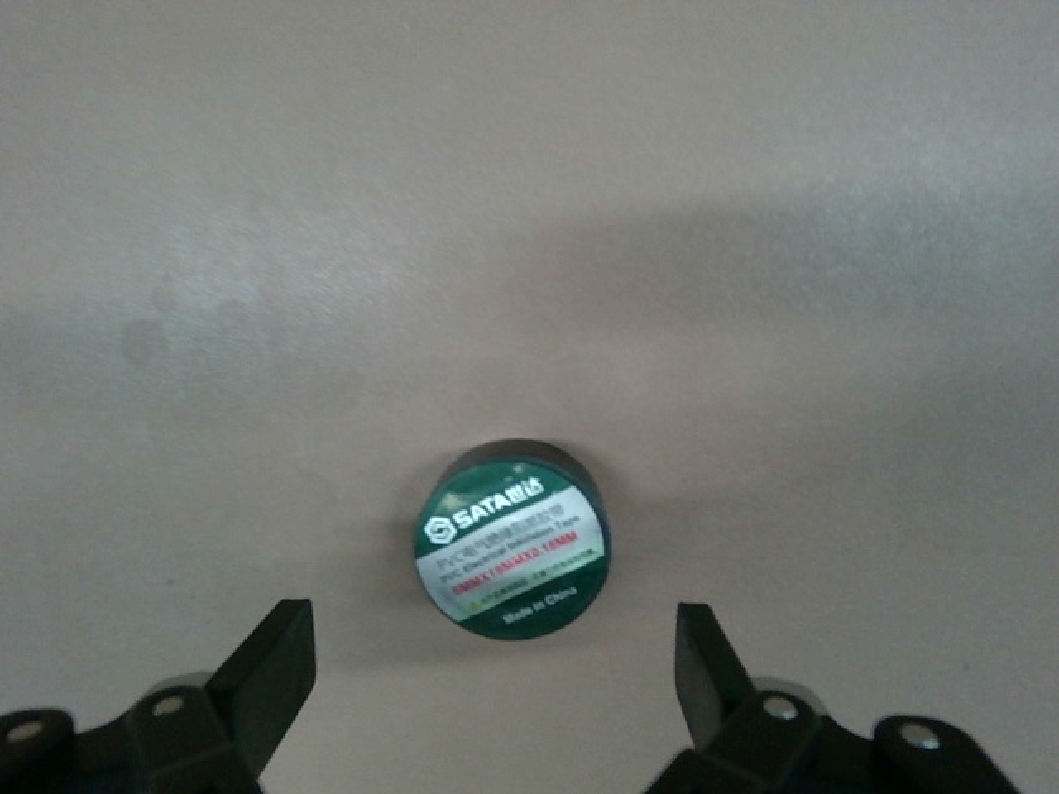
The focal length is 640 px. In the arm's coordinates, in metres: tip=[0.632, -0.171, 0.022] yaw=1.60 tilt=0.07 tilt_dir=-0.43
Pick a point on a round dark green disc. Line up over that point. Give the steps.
Round dark green disc: pixel (508, 533)
Spot straight below the gripper: (496, 632)
Error right in the image ≈ 0.004 m
Error up in the image ≈ 0.028 m
Image right, in the arm's axes = (cos(yaw), sin(yaw)) = (cos(1.60), sin(1.60)) = (-0.029, 1.000)
Image up, in the arm's axes = (-sin(yaw), cos(yaw)) = (-1.000, -0.029)
Move = error right × image right + error up × image up = 0.004 × (-0.029, 1.000) + 0.028 × (-1.000, -0.029) = (-0.028, 0.003) m
Goal = tip + move = (0.632, -0.171) + (-0.028, 0.003) = (0.604, -0.168) m
Distance to move = √((-0.028)² + 0.003²) = 0.028 m
Lined up before moving (within 0.02 m)? 0.028 ≥ 0.02, so no
